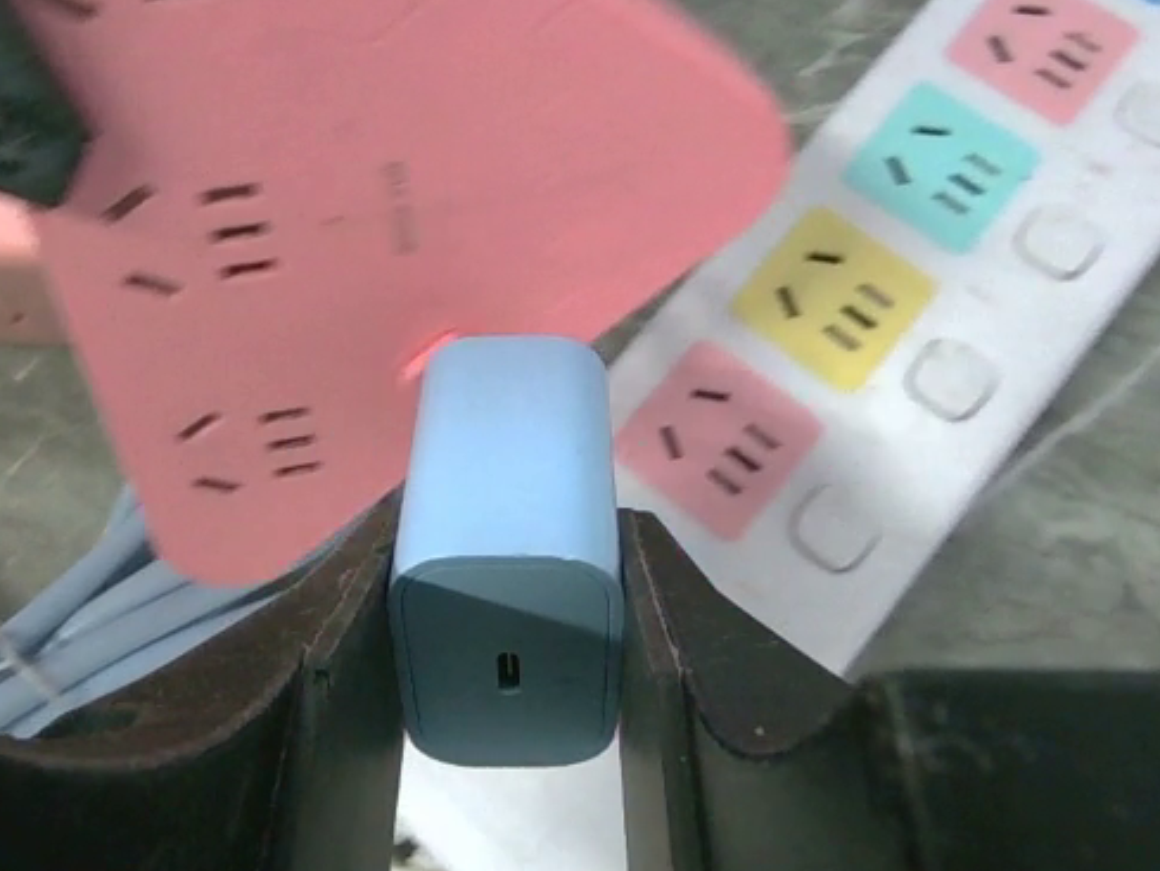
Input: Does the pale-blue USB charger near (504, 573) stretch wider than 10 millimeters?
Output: yes
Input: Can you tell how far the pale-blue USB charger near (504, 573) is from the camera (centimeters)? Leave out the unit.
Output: 11.3
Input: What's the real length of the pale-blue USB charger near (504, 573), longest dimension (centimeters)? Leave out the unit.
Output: 5.5
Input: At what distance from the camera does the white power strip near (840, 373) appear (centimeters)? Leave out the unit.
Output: 22.4
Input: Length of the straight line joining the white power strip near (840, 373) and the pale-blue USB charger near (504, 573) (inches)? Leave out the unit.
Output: 5.2
